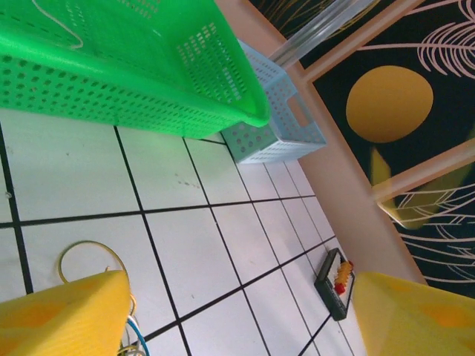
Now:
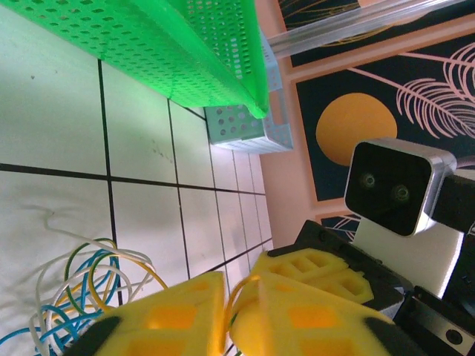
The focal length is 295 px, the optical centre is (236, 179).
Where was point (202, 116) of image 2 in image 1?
[221, 141]
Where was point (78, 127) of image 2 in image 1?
[108, 179]
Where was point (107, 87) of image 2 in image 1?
[126, 144]
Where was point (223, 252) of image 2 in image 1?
[275, 257]
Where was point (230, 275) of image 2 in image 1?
[289, 277]
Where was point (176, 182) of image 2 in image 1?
[207, 203]
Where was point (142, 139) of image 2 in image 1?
[166, 175]
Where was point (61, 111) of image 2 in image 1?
[93, 172]
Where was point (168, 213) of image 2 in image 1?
[205, 230]
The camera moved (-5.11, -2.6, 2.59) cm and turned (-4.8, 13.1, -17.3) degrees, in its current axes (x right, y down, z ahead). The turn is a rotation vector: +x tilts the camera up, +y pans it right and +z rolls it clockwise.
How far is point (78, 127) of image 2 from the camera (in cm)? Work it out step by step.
Match in image 1: (108, 179)
Lens distortion: small
Corrected for the turn = (108, 179) rotated by (4.8, -13.1, 17.3) degrees = (28, 98)
Shift in x = 28 − 78 = -50 px
Pixels from centre = 28 − 236 = -208 px
Depth = (focal length × move right − pixels from centre × move ahead) ÷ shift = (295 × (-5.11) − (-208) × 2.59) ÷ (-50) = (-1507.45 − (-538.72)) ÷ (-50) = -968.73 ÷ (-50) = 19.4 cm
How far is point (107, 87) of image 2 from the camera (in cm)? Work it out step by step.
Match in image 1: (126, 144)
Lens distortion: small
Corrected for the turn = (126, 144) rotated by (4.8, -13.1, 17.3) degrees = (61, 66)
Shift in x = 61 − 107 = -46 px
Pixels from centre = 61 − 236 = -175 px
Depth = (focal length × move right − pixels from centre × move ahead) ÷ shift = (295 × (-5.11) − (-175) × 2.59) ÷ (-46) = (-1507.45 − (-453.25)) ÷ (-46) = -1054.2 ÷ (-46) = 22.9 cm
